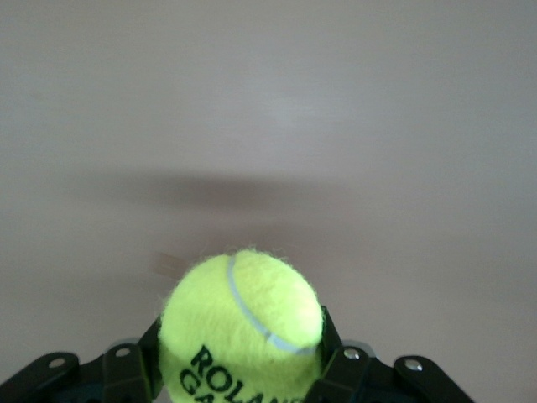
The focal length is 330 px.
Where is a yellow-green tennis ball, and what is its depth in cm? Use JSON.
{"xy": [241, 333], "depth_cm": 10.5}
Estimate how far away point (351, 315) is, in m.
0.347
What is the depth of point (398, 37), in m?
0.301
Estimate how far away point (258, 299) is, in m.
0.112
